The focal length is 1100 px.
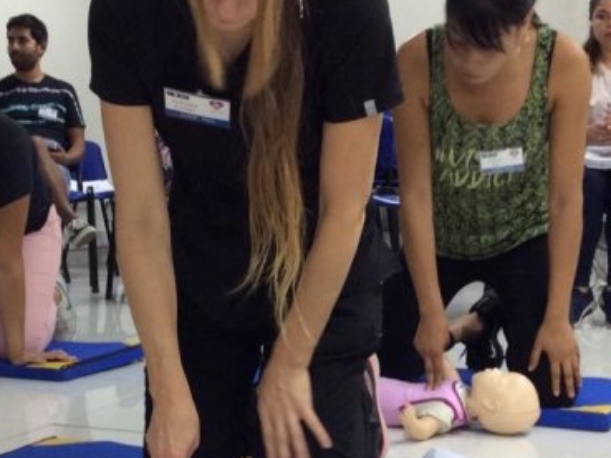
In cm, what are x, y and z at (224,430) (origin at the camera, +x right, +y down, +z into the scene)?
(-13, 31, 170)

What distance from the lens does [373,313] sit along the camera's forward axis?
171 cm

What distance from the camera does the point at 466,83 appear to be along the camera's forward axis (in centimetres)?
245

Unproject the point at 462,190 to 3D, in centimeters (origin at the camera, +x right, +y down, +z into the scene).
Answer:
(35, -9, 251)

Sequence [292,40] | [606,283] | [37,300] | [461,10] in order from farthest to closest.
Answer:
[606,283] > [37,300] > [461,10] > [292,40]

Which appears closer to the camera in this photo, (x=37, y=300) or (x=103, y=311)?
(x=37, y=300)

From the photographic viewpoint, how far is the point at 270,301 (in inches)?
64.2

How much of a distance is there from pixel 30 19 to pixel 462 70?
3.33 metres

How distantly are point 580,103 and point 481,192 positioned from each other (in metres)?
0.28

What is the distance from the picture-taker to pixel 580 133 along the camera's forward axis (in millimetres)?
2452

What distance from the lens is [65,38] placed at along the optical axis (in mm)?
6910

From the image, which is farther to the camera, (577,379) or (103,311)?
(103,311)

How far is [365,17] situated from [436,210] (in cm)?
118

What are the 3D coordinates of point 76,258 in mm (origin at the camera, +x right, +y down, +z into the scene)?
(-1408, 183, 6662)

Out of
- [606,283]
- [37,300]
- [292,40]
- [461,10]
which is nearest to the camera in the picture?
[292,40]

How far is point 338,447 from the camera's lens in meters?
1.63

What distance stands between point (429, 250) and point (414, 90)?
1.18 feet

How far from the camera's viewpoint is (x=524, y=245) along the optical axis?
8.34 ft

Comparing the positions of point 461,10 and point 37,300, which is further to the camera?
point 37,300

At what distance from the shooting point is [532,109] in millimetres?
2438

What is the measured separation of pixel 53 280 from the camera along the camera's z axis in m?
3.27

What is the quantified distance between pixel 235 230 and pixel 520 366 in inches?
45.0

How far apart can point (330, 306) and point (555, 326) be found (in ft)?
3.38
